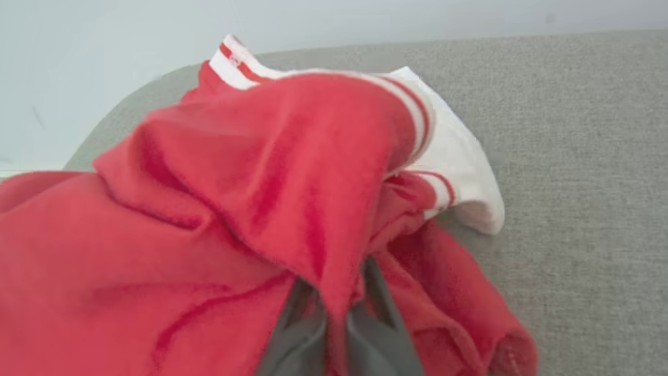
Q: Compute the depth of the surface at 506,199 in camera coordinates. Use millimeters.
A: 158 mm.
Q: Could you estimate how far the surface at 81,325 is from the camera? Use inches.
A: 4.6 in.
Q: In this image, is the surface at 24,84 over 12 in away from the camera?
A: Yes.
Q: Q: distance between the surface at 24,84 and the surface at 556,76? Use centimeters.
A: 57.6 cm.
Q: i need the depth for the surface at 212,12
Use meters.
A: 0.403 m.
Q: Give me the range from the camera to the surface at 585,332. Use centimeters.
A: 12.2 cm.
